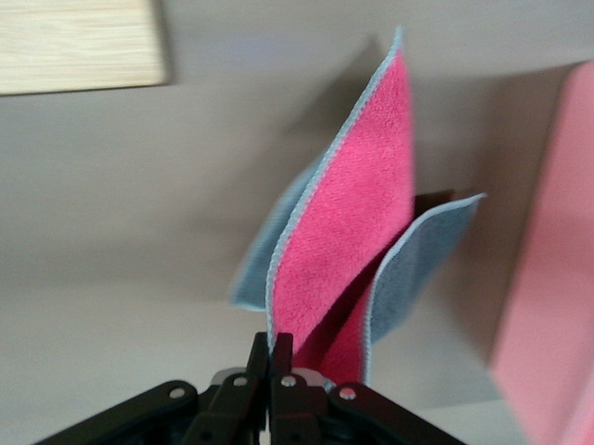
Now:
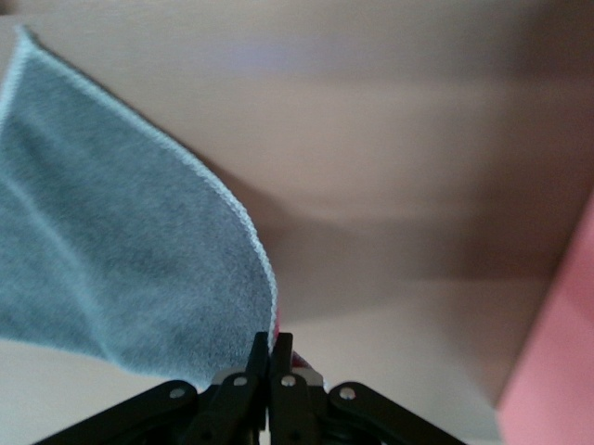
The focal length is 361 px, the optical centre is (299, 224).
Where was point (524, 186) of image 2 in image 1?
[492, 189]
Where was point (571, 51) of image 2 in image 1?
[509, 109]
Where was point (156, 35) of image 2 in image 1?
[268, 99]
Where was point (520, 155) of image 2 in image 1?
[488, 169]
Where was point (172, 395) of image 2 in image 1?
on the gripper
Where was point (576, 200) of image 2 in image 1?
[521, 196]
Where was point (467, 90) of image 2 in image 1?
[457, 131]
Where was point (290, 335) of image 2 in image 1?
on the gripper
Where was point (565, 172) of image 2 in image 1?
[513, 179]
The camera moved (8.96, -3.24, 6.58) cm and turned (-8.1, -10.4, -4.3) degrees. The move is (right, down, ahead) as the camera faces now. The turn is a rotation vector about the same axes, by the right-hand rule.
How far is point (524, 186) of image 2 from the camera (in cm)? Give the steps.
In image 1: (492, 189)
Lens distortion: small
With the camera's turn undone = (492, 189) rotated by (8.1, 10.4, 4.3) degrees = (597, 148)
Parallax in x = 597 − 524 = 73 px
Pixels from centre = 597 − 299 = 298 px
Depth = (focal length × move right − pixels from centre × move ahead) / parallax = (361 × 8.96 − 298 × 6.58) / 73 = (3234.56 − 1960.84) / 73 = 1273.72 / 73 = 17.4 cm
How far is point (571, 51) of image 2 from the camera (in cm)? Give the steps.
In image 1: (509, 109)
Lens distortion: small
With the camera's turn undone = (509, 109) rotated by (8.1, 10.4, 4.3) degrees = (638, 50)
Parallax in x = 638 − 571 = 67 px
Pixels from centre = 638 − 299 = 339 px
Depth = (focal length × move right − pixels from centre × move ahead) / parallax = (361 × 8.96 − 339 × 6.58) / 67 = (3234.56 − 2230.62) / 67 = 1003.94 / 67 = 15.0 cm
